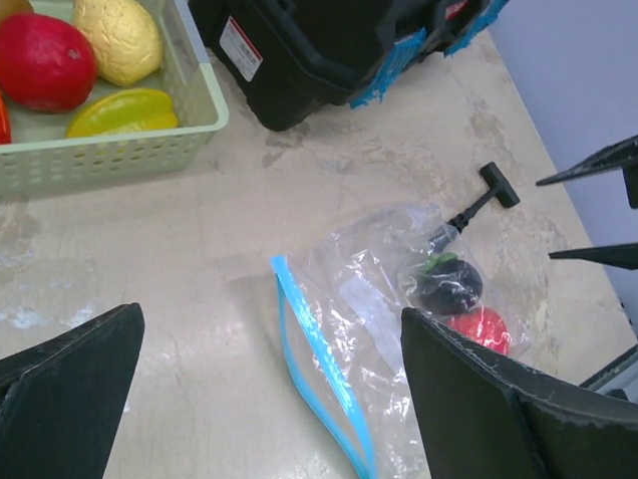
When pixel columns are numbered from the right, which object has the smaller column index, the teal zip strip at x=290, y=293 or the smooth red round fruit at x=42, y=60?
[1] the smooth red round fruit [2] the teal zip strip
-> 2
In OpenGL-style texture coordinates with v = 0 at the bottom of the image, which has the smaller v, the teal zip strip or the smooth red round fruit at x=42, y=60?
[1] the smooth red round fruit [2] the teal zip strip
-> 2
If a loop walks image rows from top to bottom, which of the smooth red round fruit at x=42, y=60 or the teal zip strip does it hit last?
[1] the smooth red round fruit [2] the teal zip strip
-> 2
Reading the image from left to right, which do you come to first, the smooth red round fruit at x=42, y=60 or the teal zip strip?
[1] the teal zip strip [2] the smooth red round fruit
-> 2
